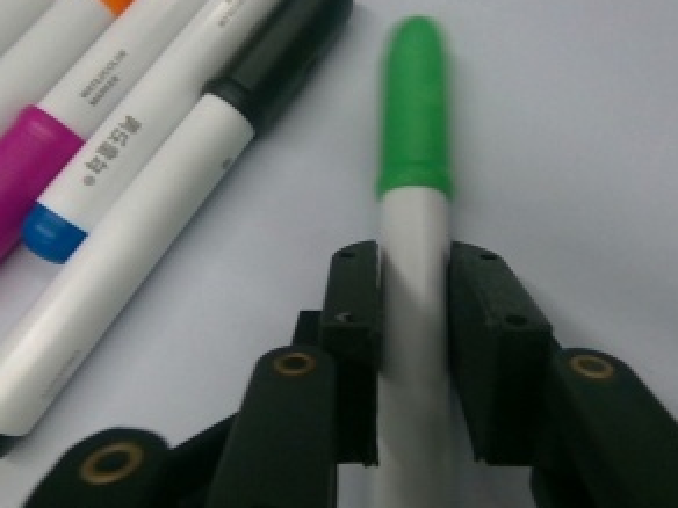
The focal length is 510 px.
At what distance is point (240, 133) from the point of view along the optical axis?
117 mm

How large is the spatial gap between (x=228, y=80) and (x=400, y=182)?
0.168ft

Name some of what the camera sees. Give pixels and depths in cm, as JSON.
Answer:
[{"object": "green-capped marker", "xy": [416, 117], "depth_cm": 9.7}, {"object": "black-capped marker", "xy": [161, 186], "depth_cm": 11.2}, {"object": "blue-tipped marker", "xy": [149, 107], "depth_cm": 11.8}]

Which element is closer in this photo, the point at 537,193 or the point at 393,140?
the point at 393,140

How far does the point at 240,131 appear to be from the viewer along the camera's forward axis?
0.117 metres

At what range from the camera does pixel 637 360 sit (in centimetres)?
10.6

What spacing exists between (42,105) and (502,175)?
110 millimetres

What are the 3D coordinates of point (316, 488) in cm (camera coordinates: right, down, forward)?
(-0.2, 2.3, 4.9)

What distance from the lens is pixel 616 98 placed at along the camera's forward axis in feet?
0.409

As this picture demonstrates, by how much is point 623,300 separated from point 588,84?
0.057 meters

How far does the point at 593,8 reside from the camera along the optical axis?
0.436ft

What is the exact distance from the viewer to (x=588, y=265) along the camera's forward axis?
11.3 cm

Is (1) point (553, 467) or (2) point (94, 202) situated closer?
(1) point (553, 467)

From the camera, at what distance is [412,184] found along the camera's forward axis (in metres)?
0.093

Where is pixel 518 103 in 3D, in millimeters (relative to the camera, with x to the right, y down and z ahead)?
(46, -39, 126)

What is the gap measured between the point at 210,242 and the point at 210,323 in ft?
0.064

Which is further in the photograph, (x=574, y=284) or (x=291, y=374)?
(x=574, y=284)

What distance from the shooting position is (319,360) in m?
0.069
